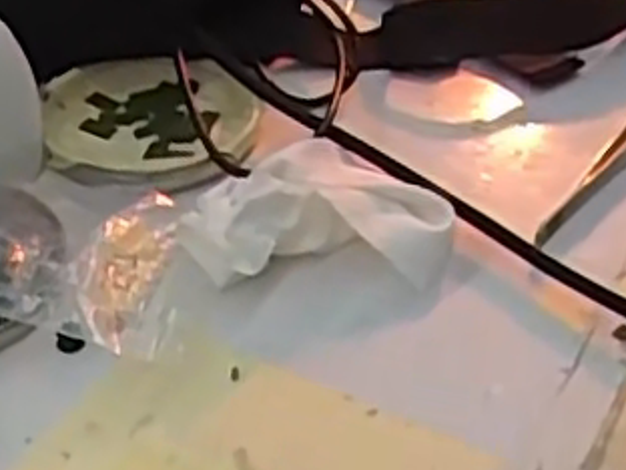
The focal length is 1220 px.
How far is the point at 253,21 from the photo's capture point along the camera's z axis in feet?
1.556

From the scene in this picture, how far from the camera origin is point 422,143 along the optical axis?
448 millimetres

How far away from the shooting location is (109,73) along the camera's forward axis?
466mm

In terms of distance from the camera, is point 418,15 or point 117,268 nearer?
point 117,268

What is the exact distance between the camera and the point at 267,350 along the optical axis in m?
0.366

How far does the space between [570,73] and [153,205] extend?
0.589ft

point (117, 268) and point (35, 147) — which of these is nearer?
point (117, 268)

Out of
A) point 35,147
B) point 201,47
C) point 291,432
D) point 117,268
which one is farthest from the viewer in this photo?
point 201,47

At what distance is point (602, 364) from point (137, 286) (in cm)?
14.1

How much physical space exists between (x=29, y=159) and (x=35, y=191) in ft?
0.050

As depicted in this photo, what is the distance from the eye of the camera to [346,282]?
389 millimetres

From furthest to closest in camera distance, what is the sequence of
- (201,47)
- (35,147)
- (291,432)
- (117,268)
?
1. (201,47)
2. (35,147)
3. (117,268)
4. (291,432)

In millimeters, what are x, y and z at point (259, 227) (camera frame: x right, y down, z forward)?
(-16, -2, 371)

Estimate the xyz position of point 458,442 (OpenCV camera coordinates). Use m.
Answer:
(0.040, 0.057, 0.341)

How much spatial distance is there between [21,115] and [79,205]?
3.7 centimetres

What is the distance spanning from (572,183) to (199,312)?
0.147m

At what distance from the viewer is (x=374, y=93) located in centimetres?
47.4

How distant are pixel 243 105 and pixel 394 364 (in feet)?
0.428

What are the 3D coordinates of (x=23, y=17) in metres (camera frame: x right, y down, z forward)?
(-0.112, -0.084, 0.462)

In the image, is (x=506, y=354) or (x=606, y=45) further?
(x=606, y=45)

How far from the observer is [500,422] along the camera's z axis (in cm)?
34.6

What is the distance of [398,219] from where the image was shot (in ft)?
1.291

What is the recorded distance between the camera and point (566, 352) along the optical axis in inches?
14.58
